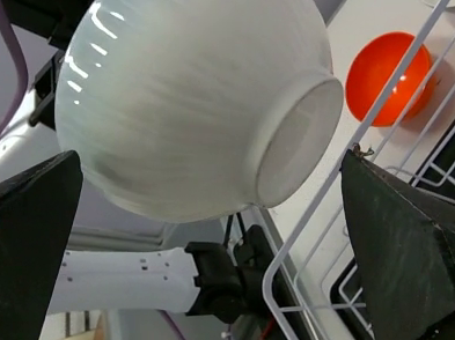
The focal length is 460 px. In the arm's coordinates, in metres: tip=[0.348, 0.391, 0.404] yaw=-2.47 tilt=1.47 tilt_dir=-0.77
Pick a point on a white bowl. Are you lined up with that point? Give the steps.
White bowl: pixel (199, 105)
Where the gripper would land if lowered vertically: (209, 163)
Gap right in the image ~ 0.012 m (measured in the arm's xy plane; from this camera angle, the point appears left of the landing spot)
Gap up in the image ~ 0.012 m
Image right, in the arm's axes = (cos(yaw), sin(yaw)) = (cos(-2.47), sin(-2.47)) = (-0.783, -0.622)
Image up, in the arm's axes = (-sin(yaw), cos(yaw)) = (0.622, -0.783)
Move = gap right * image right + gap up * image up = 0.012 * (-0.783, -0.622) + 0.012 * (0.622, -0.783) = (-0.002, -0.017) m
New position = tip + move = (0.348, 0.391) + (-0.002, -0.017) = (0.346, 0.374) m
Length of the move = sqrt((-0.002)**2 + (-0.017)**2) = 0.017 m
Lined up (within 0.02 m)? 0.017 < 0.02, so yes
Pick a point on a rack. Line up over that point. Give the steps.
Rack: pixel (405, 152)
Where the gripper would land if lowered vertically: (209, 163)
Gap right in the image ~ -0.149 m (measured in the arm's xy plane; from this camera angle, the point appears right of the landing spot)
Gap up in the image ~ 0.162 m
Image right, in the arm's axes = (cos(yaw), sin(yaw)) = (cos(-2.47), sin(-2.47)) = (-0.783, -0.622)
Image up, in the arm's axes = (-sin(yaw), cos(yaw)) = (0.622, -0.783)
Move = gap right * image right + gap up * image up = -0.149 * (-0.783, -0.622) + 0.162 * (0.622, -0.783) = (0.217, -0.034) m
New position = tip + move = (0.348, 0.391) + (0.217, -0.034) = (0.565, 0.357) m
Length of the move = sqrt(0.217**2 + (-0.034)**2) = 0.220 m
Lined up before moving (within 0.02 m)? 0.220 >= 0.02, so no
